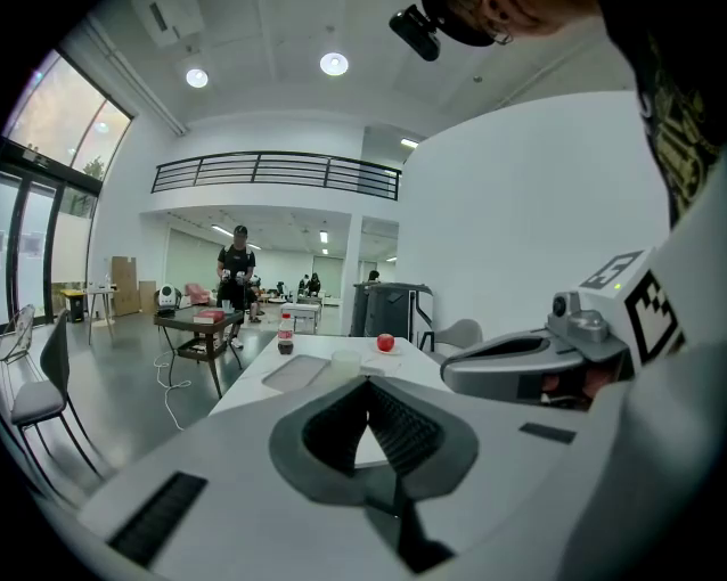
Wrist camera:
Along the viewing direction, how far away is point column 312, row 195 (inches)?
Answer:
270.4 inches
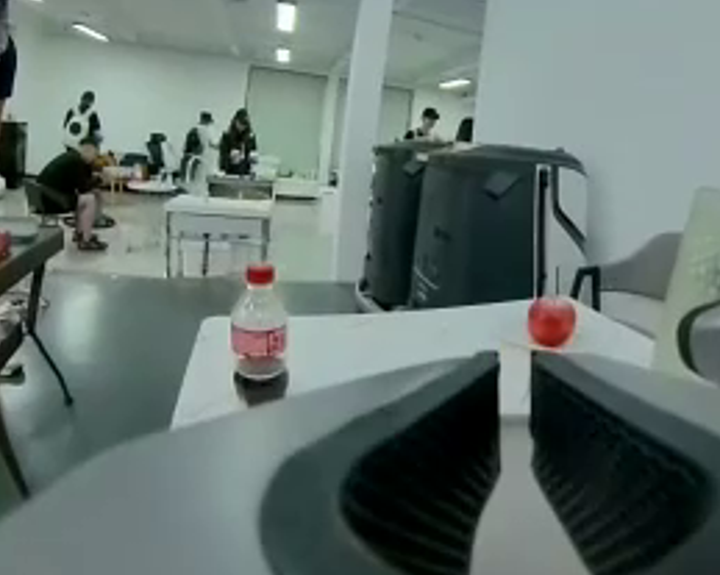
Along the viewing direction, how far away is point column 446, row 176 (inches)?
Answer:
137.8 inches
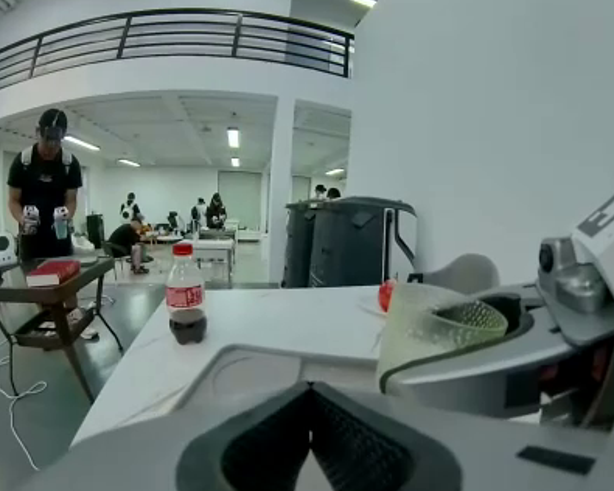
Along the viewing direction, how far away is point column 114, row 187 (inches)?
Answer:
429.2 inches
